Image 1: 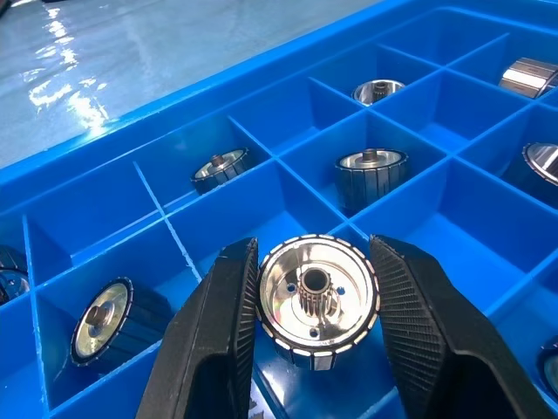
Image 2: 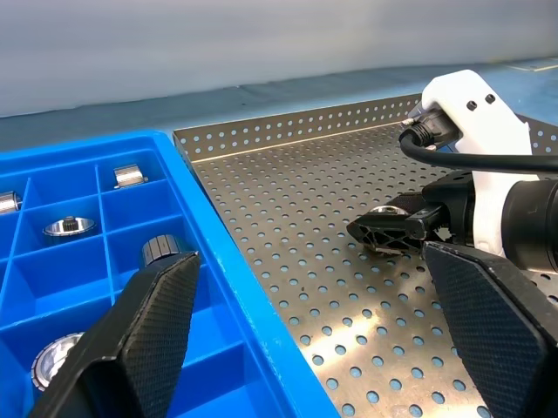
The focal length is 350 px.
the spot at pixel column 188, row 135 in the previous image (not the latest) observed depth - 7 inches.
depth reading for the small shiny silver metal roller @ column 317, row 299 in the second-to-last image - 4 inches.
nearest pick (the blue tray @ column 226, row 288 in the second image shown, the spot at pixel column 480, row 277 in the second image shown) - The spot at pixel column 480, row 277 in the second image shown.
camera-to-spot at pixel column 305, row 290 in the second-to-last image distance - 4 inches.
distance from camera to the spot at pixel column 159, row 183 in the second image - 11 inches.
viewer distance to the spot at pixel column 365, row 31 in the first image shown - 8 inches.
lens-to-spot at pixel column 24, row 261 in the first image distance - 6 inches.
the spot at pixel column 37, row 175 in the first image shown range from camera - 6 inches.
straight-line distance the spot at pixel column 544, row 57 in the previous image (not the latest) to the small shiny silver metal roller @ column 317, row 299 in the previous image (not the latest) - 7 inches.
